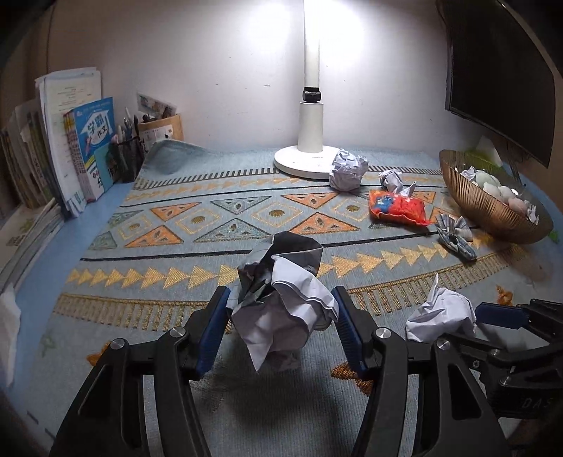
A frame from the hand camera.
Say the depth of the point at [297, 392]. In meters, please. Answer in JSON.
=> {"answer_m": 0.107}
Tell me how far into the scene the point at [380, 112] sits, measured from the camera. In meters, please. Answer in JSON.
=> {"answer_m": 0.403}
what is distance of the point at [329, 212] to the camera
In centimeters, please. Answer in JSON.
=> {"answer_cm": 25.9}
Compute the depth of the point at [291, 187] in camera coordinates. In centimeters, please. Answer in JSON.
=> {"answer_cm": 31.1}
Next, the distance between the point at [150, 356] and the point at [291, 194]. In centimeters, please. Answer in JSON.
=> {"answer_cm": 26.3}
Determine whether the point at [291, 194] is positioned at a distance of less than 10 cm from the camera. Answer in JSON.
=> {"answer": false}
